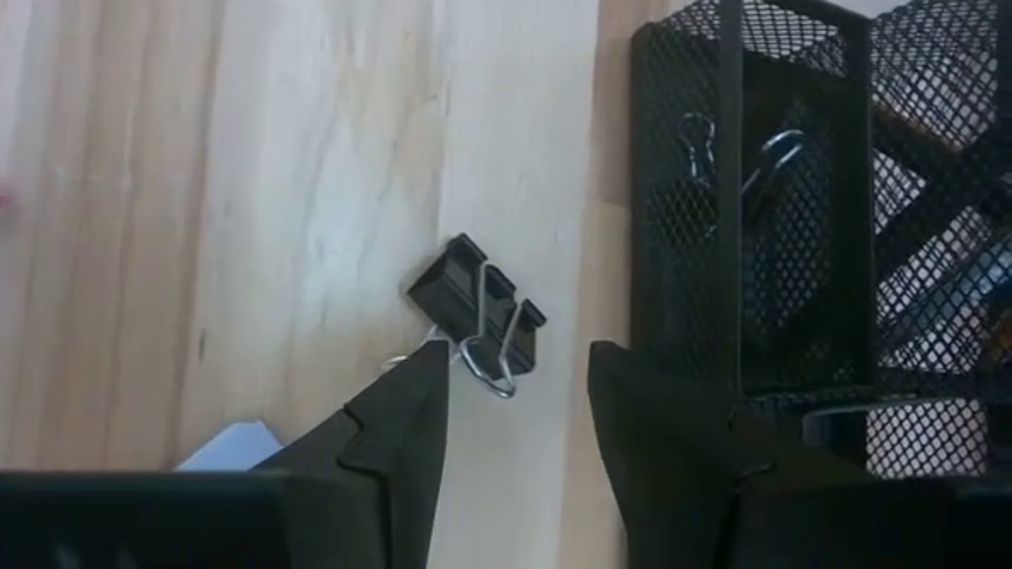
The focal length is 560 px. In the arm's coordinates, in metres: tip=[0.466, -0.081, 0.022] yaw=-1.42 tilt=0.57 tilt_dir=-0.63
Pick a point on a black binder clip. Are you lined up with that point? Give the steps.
Black binder clip: at (464, 293)
Where the gripper would land: (471, 345)
Offset right in the picture ≈ -0.002 m
Offset up in the picture ≈ 0.012 m
Picture right, in the arm's axes = (cos(yaw), sin(yaw)) = (cos(-1.42), sin(-1.42)) = (0.150, -0.989)
Picture up, in the arm's axes = (-sin(yaw), cos(yaw)) = (0.989, 0.150)
Move = offset right * picture right + offset up * picture up = -0.002 * (0.150, -0.989) + 0.012 * (0.989, 0.150) = (0.012, 0.004) m
Target = tip + move = (0.466, -0.081) + (0.012, 0.004) = (0.478, -0.077) m
Length of the move = sqrt(0.012^2 + 0.004^2) = 0.013 m
Lined up (within 0.02 m)? 0.013 < 0.02, so yes
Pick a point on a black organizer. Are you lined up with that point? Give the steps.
Black organizer: at (825, 254)
Where the gripper would land: (471, 345)
Offset right in the picture ≈ 0.106 m
Offset up in the picture ≈ 0.023 m
Picture right, in the arm's axes = (cos(yaw), sin(yaw)) = (cos(-1.42), sin(-1.42)) = (0.150, -0.989)
Picture up, in the arm's axes = (-sin(yaw), cos(yaw)) = (0.989, 0.150)
Move = offset right * picture right + offset up * picture up = 0.106 * (0.150, -0.989) + 0.023 * (0.989, 0.150) = (0.039, -0.101) m
Target = tip + move = (0.466, -0.081) + (0.039, -0.101) = (0.505, -0.182) m
Length of the move = sqrt(0.039^2 + (-0.101)^2) = 0.108 m
Lined up (within 0.02 m)? 0.108 >= 0.02, so no
